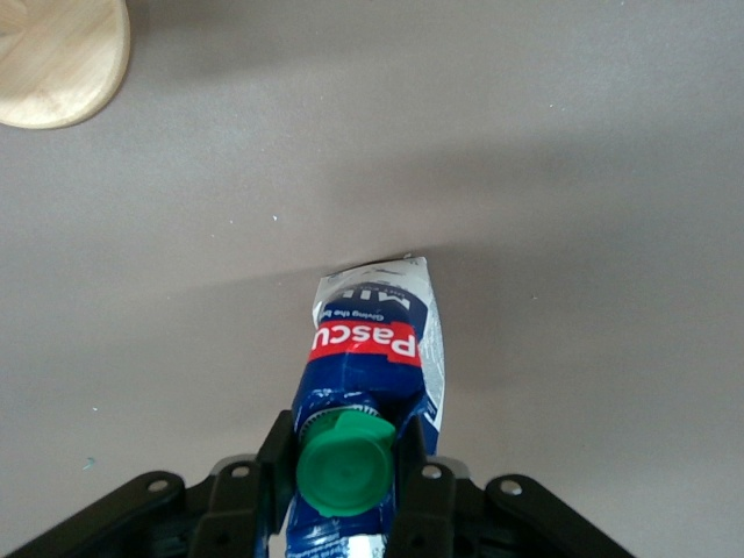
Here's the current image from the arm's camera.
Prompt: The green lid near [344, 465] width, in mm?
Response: 28mm

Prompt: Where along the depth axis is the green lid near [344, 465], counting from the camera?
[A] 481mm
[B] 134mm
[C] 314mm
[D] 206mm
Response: B

